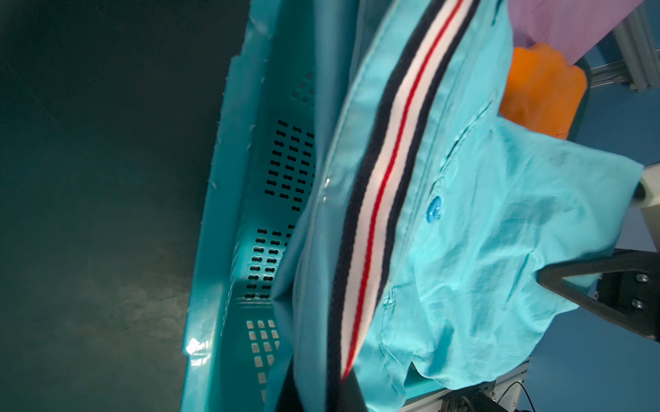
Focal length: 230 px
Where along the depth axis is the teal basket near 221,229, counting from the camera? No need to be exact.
The teal basket near 221,229 is at a depth of 13 centimeters.
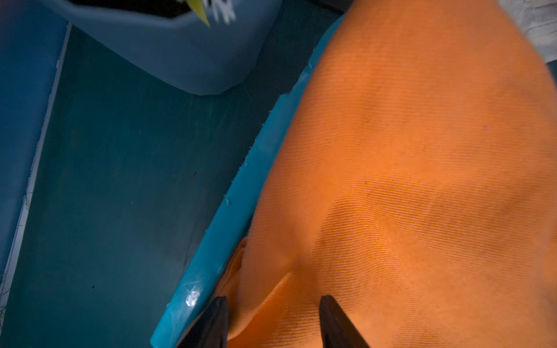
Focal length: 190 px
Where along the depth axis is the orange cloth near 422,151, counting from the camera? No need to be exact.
The orange cloth near 422,151 is at a depth of 9 centimeters.
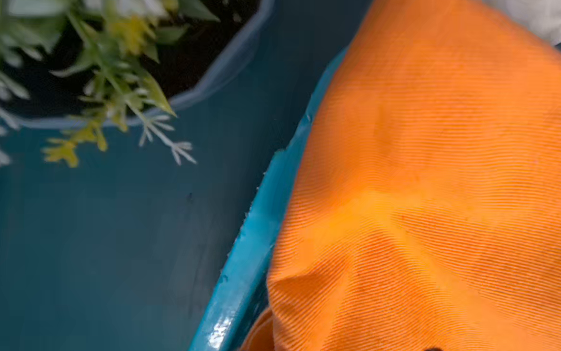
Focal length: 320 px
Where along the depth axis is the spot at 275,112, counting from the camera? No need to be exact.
The spot at 275,112 is at a depth of 23 centimeters.
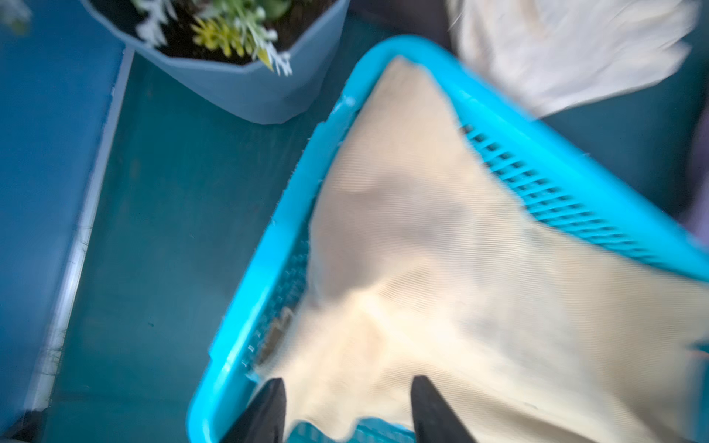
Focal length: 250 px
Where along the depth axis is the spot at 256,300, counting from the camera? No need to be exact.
The spot at 256,300 is at a depth of 14 centimeters.
